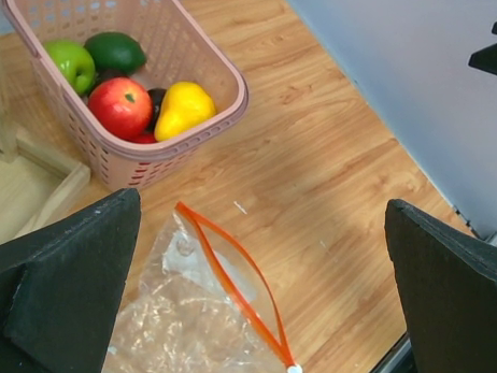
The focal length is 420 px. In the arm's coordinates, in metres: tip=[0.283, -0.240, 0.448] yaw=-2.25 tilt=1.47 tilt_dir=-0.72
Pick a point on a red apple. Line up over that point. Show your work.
Red apple: at (121, 105)
Where the gripper would land: (131, 356)
Error right in the image ~ -0.073 m
Error up in the image ~ 0.260 m
Image right, in the arm's axes = (cos(yaw), sin(yaw)) = (cos(-2.25), sin(-2.25)) = (-0.628, -0.778)
Image up, in the arm's axes = (-sin(yaw), cos(yaw)) = (0.778, -0.628)
Move = error right * image right + error up * image up = -0.073 * (-0.628, -0.778) + 0.260 * (0.778, -0.628) = (0.248, -0.106) m
Goal = tip + move = (0.283, -0.240) + (0.248, -0.106) = (0.531, -0.346) m
Distance to move = sqrt(0.248**2 + (-0.106)**2) = 0.270 m
Lined up already (within 0.02 m)? 0.270 >= 0.02, so no
